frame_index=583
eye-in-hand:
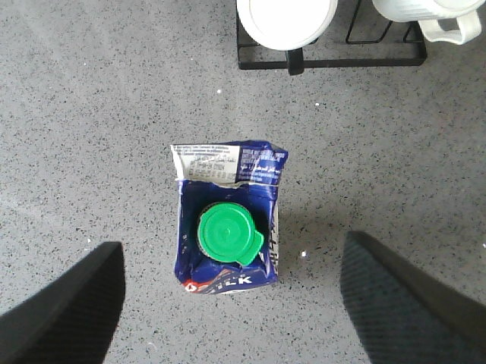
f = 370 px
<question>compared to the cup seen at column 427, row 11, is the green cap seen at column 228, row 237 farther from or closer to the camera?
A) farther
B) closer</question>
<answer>B) closer</answer>
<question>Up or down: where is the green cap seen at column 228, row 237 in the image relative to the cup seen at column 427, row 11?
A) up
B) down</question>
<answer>B) down</answer>
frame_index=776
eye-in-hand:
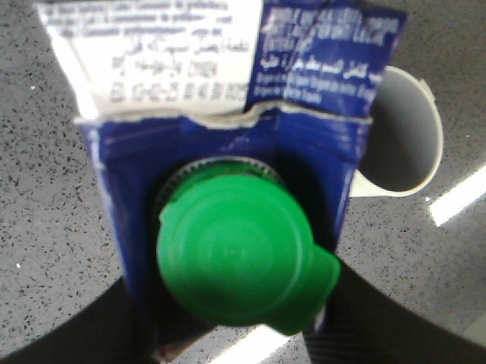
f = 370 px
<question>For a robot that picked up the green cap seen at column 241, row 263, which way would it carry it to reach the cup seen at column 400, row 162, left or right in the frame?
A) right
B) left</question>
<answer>A) right</answer>
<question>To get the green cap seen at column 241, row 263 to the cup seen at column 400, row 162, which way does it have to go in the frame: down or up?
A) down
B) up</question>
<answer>B) up</answer>
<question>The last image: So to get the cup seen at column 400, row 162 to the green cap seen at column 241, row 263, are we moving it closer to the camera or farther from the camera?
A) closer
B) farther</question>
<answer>A) closer</answer>
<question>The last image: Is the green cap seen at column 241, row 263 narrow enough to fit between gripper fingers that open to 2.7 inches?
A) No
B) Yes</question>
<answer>B) Yes</answer>
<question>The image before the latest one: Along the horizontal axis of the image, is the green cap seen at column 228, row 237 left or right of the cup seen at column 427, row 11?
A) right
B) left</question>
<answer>B) left</answer>
